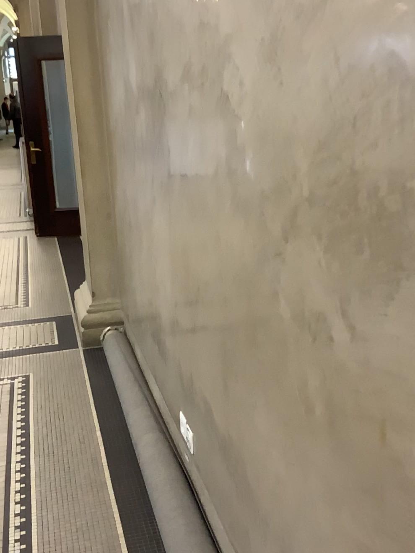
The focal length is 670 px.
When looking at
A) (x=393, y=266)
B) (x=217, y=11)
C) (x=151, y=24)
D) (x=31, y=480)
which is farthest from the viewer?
(x=31, y=480)

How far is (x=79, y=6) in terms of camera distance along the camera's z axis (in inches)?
156

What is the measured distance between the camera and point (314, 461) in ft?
4.16

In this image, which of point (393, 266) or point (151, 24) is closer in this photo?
point (393, 266)

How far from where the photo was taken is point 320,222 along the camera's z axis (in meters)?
1.12

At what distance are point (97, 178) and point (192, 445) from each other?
2.26 meters

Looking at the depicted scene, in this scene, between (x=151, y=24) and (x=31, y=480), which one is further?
(x=31, y=480)

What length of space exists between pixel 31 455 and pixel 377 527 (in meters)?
2.22

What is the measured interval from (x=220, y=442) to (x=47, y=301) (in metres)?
3.23

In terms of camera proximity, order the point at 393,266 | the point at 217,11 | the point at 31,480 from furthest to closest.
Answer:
1. the point at 31,480
2. the point at 217,11
3. the point at 393,266

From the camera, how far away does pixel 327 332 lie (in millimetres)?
1151

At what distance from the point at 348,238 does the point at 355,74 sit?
0.24m

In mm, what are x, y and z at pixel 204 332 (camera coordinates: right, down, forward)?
(-9, 170, 2036)

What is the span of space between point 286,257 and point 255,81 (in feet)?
1.21

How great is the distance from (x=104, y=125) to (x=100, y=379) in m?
1.42

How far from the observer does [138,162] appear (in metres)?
2.92

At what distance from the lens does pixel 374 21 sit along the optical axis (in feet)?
2.89

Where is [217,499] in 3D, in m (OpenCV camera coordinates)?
(0.03, 0.70, 2.14)

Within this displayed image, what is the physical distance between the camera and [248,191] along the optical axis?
149 centimetres

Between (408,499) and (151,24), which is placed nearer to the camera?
(408,499)

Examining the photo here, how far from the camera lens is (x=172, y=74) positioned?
2084mm

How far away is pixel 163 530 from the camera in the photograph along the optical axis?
89.5 inches

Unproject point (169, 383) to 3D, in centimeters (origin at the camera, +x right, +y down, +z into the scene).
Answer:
(-15, 43, 269)
